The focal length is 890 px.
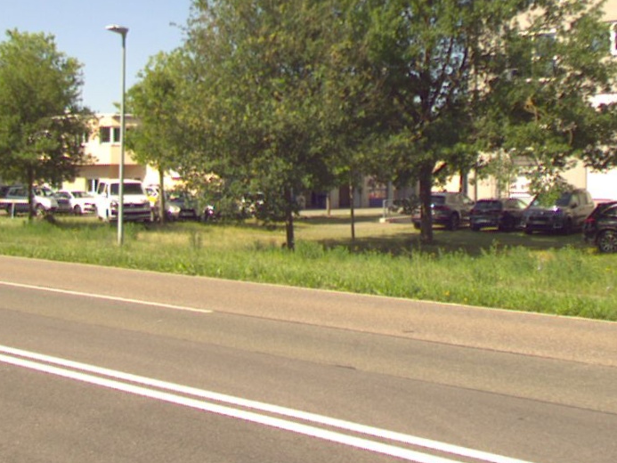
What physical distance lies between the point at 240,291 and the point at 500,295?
3.49m

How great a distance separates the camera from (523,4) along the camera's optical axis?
25.3 m

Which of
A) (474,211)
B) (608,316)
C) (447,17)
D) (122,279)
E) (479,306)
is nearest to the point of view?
(608,316)

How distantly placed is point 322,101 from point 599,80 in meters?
10.5

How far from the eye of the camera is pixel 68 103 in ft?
106

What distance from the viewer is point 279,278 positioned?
1384cm

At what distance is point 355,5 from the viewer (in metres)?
29.3

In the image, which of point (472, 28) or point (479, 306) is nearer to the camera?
point (479, 306)

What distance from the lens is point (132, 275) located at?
577 inches

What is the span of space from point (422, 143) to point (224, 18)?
743 cm

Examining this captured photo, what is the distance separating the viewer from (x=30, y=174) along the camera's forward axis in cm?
3311

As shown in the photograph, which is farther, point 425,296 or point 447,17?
point 447,17

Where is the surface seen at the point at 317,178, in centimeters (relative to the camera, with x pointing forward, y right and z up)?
(2415, 21, 142)

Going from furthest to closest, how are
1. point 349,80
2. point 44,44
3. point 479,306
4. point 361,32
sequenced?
point 44,44 > point 361,32 > point 349,80 > point 479,306

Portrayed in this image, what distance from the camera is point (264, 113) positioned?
22.3 metres

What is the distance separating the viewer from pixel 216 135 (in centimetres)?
2598

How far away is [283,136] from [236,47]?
492 centimetres

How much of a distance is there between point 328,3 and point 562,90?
7.34 meters

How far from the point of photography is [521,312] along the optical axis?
36.2 feet

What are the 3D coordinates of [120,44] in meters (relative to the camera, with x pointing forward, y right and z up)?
(21.31, -4.63, 4.46)

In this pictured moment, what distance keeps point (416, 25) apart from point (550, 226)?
36.1 ft

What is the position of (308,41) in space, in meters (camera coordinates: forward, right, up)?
(25.26, -0.01, 5.31)

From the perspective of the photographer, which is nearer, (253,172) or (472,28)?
(253,172)
